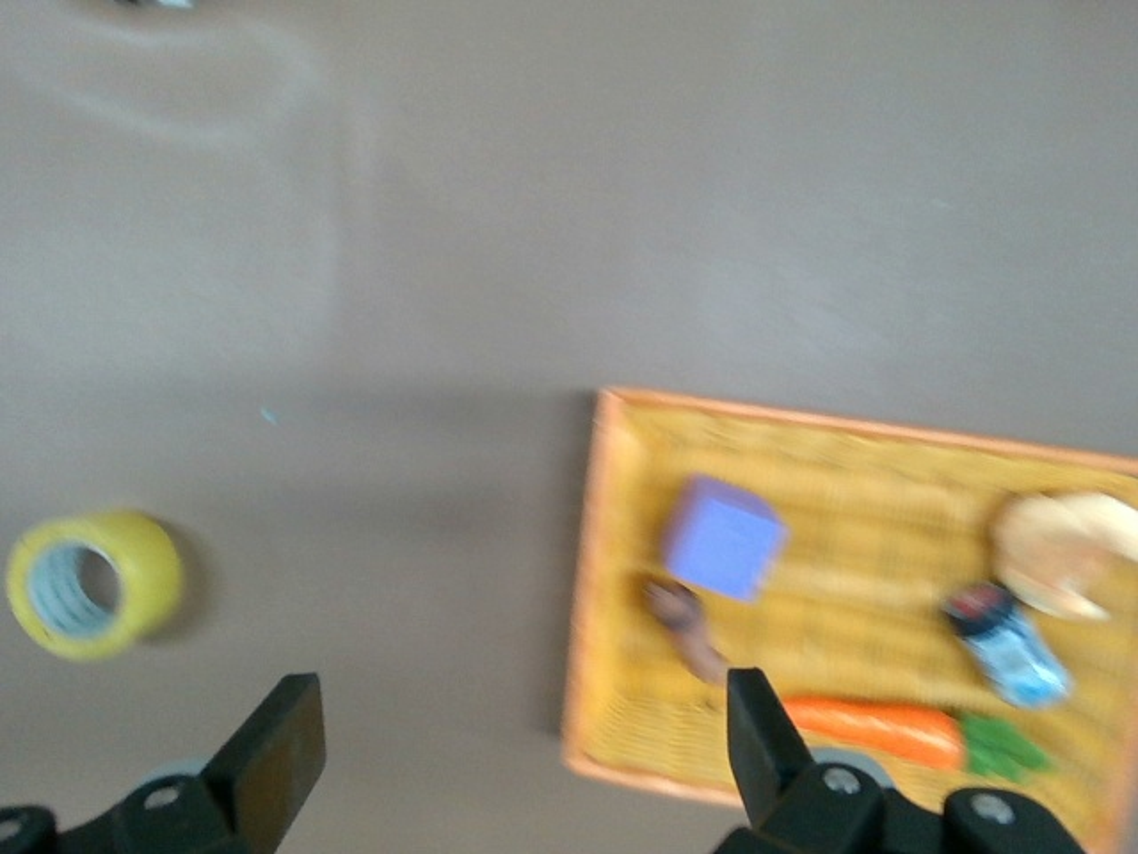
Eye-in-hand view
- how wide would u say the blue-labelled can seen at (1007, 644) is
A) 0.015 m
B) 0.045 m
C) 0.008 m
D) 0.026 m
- B
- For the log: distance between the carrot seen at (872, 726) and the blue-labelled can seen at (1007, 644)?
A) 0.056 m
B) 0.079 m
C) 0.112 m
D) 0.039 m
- C
